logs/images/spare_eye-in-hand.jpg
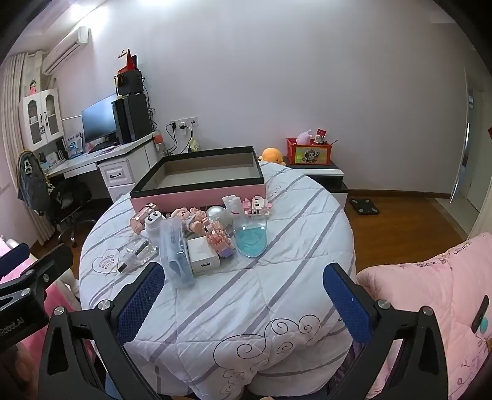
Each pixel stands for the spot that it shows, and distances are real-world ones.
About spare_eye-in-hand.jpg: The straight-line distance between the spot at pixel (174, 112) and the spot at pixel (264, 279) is 1586 millimetres.
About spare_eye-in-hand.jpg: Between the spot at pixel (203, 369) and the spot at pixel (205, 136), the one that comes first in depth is the spot at pixel (203, 369).
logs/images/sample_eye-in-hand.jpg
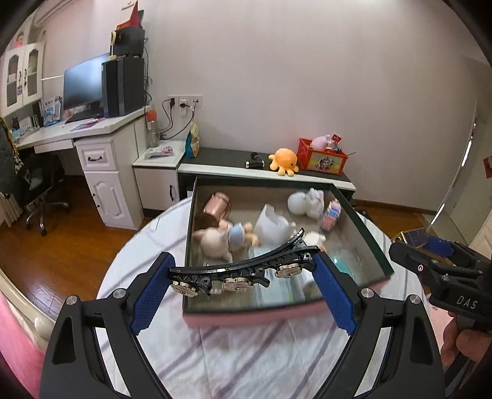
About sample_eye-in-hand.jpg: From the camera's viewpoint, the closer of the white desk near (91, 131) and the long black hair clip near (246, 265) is the long black hair clip.
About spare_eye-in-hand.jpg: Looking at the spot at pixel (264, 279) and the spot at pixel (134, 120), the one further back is the spot at pixel (134, 120).
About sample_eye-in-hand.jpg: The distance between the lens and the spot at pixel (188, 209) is 342 millimetres.
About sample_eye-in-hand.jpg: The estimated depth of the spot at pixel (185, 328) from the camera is 176 millimetres.
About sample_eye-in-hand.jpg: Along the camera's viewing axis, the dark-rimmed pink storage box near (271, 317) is 176 millimetres out.
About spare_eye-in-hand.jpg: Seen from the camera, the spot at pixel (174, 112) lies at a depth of 1378 millimetres.
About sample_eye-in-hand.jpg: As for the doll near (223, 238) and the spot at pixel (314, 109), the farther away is the spot at pixel (314, 109).
